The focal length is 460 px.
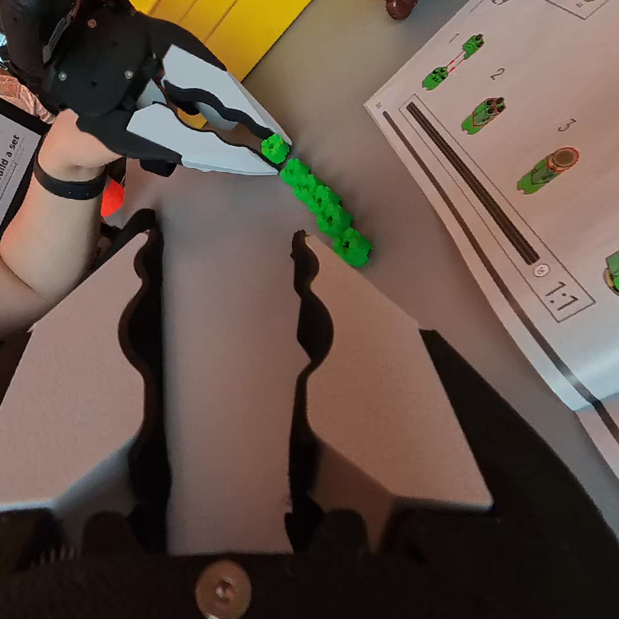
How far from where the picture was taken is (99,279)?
101 mm

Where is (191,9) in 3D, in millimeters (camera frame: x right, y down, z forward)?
(-95, -242, 338)

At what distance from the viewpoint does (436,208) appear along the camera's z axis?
8.08 inches

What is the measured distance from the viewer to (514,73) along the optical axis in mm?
204

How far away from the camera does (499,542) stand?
0.066 meters

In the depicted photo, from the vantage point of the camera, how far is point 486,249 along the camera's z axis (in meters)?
0.174

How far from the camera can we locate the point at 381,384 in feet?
0.280

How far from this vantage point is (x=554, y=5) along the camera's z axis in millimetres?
202

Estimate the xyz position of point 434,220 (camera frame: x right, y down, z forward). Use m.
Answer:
(0.051, -0.040, 0.206)

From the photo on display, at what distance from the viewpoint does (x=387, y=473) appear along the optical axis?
7.1 centimetres

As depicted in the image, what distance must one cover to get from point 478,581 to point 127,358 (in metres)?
0.062

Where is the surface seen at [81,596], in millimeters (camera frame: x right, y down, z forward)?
(-25, 31, 49)

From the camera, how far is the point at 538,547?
66 millimetres
